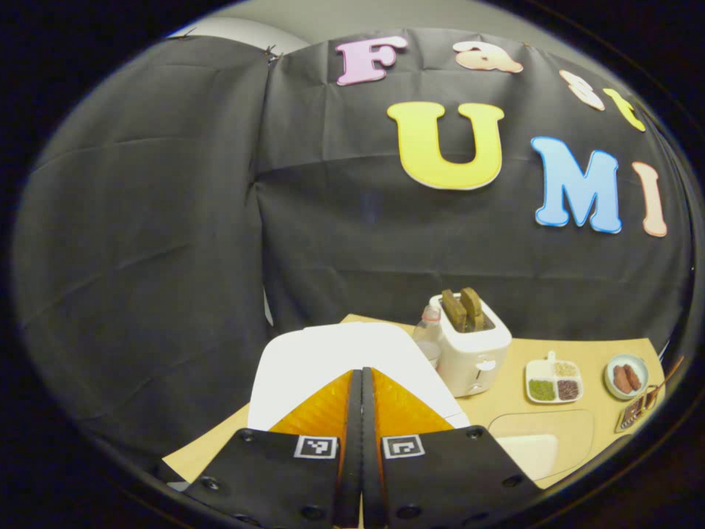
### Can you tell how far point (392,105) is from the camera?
22.8 inches

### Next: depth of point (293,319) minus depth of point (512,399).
24.4 inches

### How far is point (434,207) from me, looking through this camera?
25.4 inches

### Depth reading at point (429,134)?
22.4 inches

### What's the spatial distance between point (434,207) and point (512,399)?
24.4 inches

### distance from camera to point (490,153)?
20.4 inches

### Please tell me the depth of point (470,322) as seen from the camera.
17.2 inches

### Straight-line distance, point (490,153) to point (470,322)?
21.1 inches

